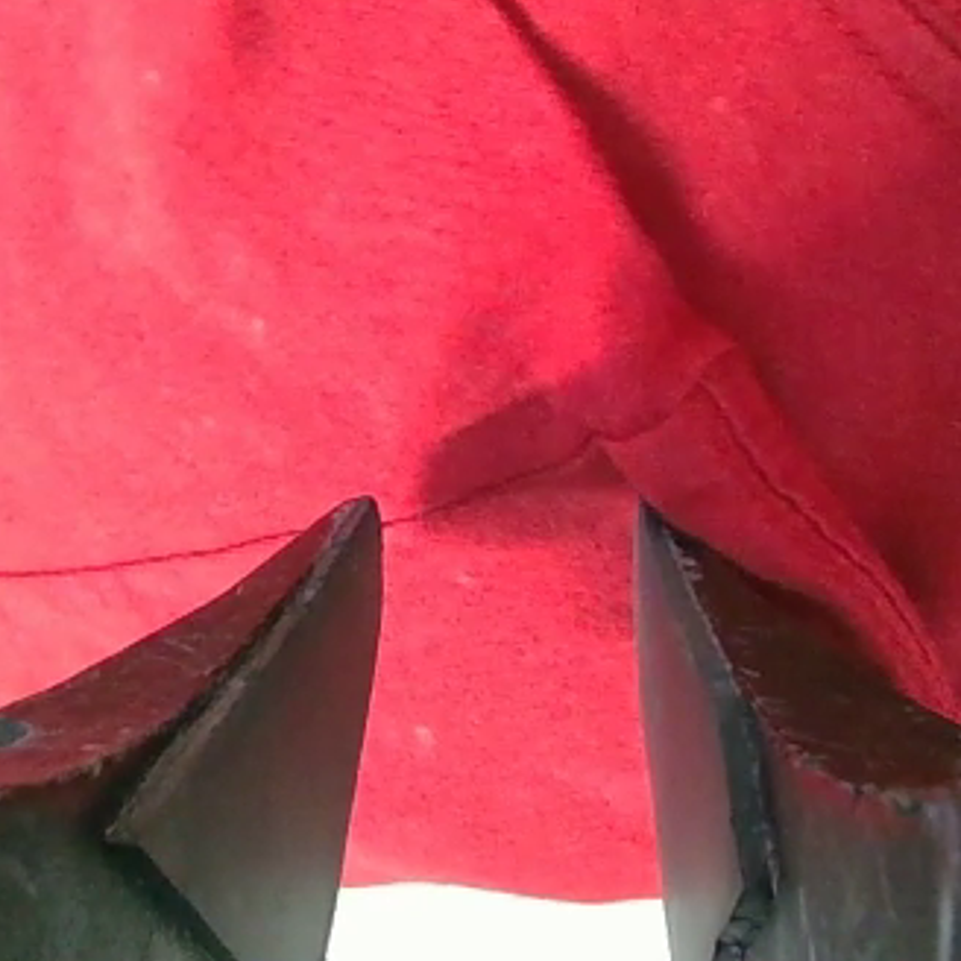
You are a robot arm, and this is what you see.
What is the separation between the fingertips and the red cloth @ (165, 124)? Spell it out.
sixty-eight millimetres
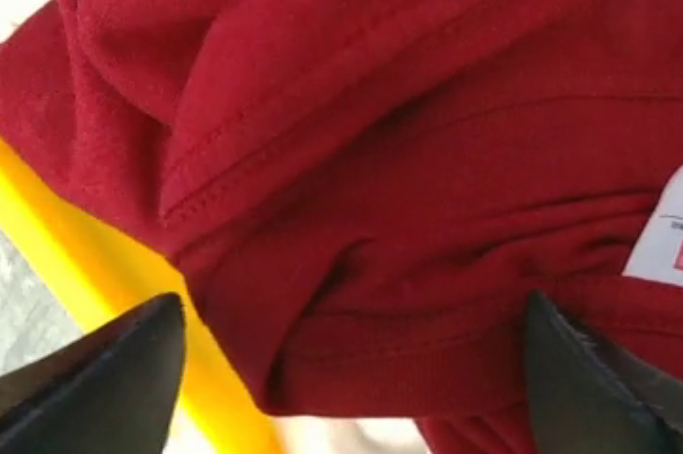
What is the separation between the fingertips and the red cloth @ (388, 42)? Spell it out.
fifty-seven millimetres
